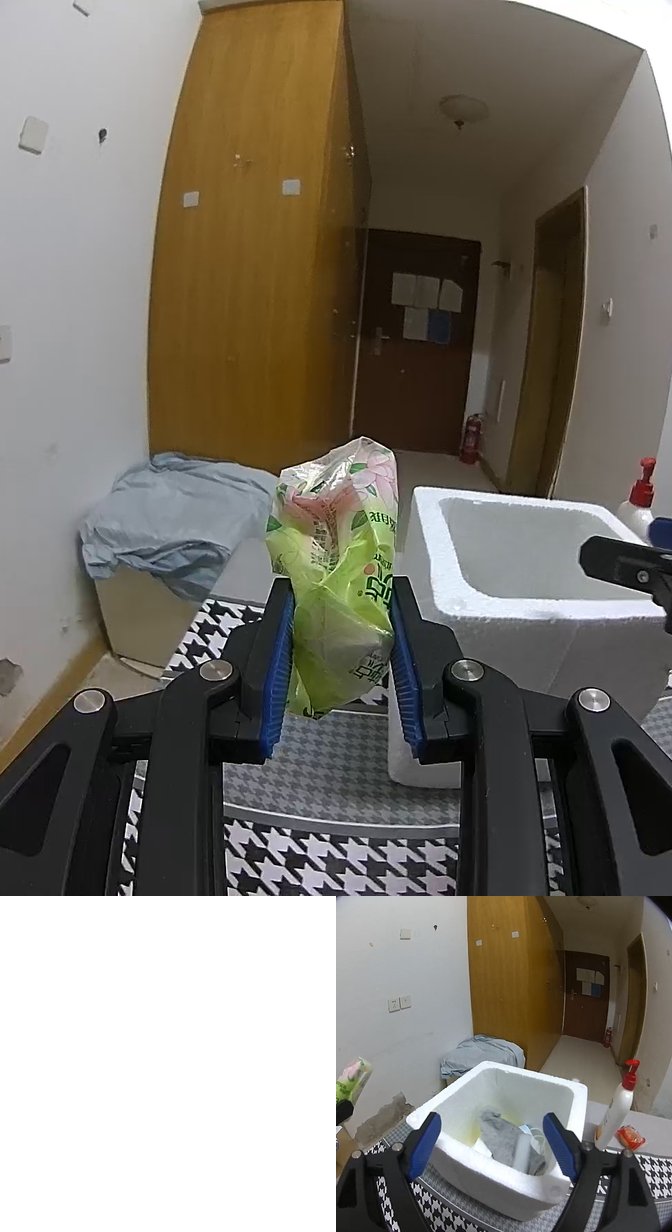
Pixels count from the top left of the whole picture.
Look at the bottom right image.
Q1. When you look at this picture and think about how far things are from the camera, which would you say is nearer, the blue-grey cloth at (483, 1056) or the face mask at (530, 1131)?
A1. the face mask

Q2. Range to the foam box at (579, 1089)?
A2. 20.5cm

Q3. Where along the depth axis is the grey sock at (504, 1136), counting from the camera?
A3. 24.0cm

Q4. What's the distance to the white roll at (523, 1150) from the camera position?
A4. 22.2cm

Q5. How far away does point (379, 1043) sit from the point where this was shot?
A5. 76.6cm

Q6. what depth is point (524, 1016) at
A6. 130.2cm

